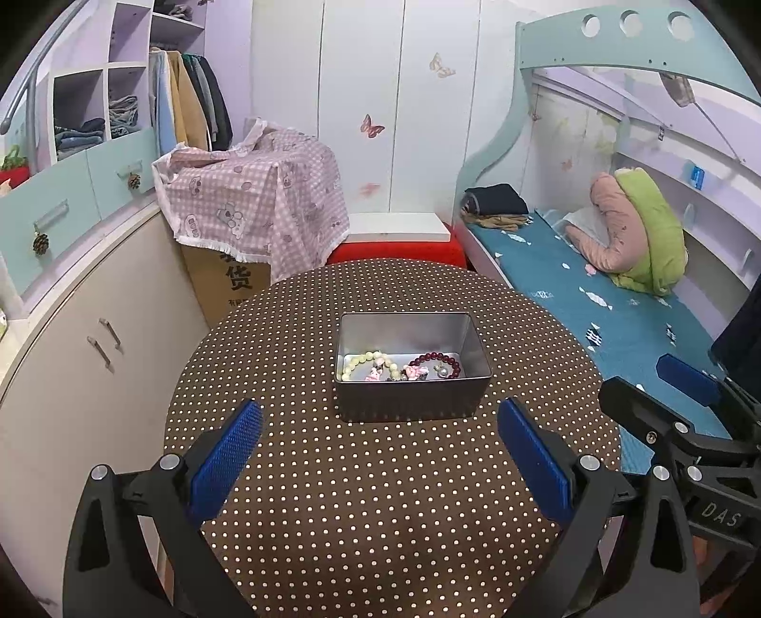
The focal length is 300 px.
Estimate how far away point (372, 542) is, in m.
0.197
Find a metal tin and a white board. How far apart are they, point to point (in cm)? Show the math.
Metal tin: at (400, 335), depth ≈ 34.0 cm
White board: at (442, 80), depth ≈ 113.3 cm
Gap across the image ≈ 129.5 cm
Depth gap = 113.3 - 34.0 = 79.3 cm
Total distance = sqrt(gap across the image^2 + depth gap^2) = sqrt(129.5^2 + 79.3^2) = 151.9 cm
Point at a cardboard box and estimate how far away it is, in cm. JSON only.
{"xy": [223, 282], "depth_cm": 99.5}
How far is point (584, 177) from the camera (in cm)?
143.6
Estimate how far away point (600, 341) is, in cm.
79.2
